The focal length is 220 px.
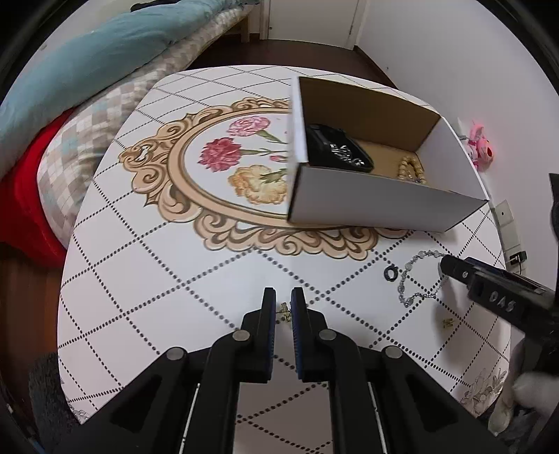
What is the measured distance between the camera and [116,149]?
0.627 ft

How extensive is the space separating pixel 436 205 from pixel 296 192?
0.367ft

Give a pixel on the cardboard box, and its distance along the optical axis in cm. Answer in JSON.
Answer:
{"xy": [377, 206], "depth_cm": 14.3}

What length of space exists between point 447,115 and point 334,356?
1134mm

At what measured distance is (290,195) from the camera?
139 mm

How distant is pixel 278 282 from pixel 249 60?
1.583 m

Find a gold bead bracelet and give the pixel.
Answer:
(411, 169)

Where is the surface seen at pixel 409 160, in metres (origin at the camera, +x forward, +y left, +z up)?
(0.207, -0.149, 0.089)

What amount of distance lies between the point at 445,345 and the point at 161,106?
44.0cm

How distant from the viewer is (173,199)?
17.1 cm

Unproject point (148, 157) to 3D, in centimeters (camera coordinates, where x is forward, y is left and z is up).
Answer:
(18.8, 14.5, 8.7)

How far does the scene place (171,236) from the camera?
158mm

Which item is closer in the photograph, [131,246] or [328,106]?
[131,246]

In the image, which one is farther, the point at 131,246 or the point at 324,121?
the point at 324,121

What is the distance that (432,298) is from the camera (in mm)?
154

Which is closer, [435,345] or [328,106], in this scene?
[435,345]

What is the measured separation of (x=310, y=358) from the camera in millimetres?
67

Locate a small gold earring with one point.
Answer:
[285,311]

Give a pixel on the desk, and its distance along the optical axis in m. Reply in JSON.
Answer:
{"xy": [168, 272], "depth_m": 0.147}

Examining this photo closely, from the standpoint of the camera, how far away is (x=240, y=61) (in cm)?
108.6

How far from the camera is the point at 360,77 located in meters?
1.136

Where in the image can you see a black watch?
(337, 154)
